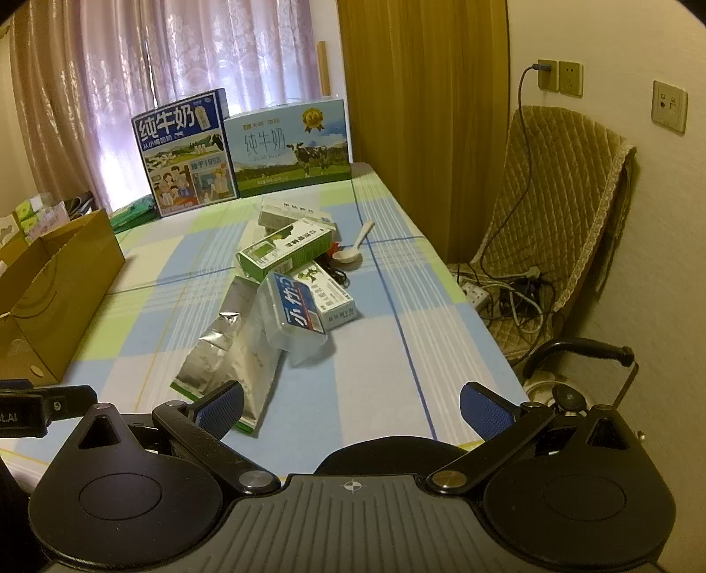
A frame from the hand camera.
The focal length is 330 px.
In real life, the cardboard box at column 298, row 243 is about one hundred twenty-seven millimetres long.
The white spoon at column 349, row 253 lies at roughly four hundred eighty-three millimetres from the camera.
